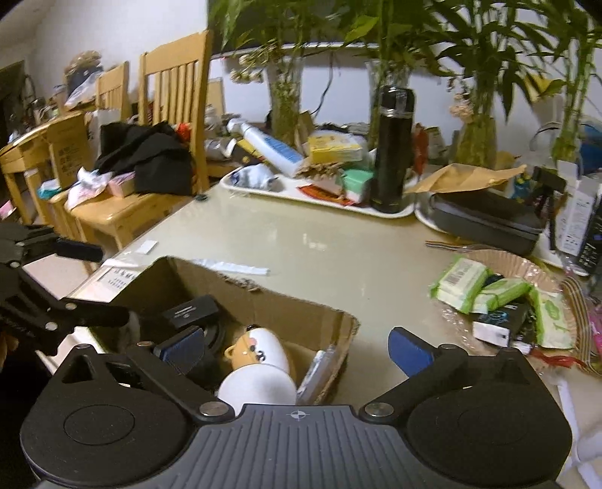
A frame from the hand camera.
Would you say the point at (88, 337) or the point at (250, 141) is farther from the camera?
point at (250, 141)

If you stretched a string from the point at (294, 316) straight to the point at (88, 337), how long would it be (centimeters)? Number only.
28.7

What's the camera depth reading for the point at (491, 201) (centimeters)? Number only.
39.3

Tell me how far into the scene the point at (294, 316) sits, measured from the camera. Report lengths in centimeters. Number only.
26.7

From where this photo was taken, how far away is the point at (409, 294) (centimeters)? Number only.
35.5

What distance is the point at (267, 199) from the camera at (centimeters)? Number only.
58.2

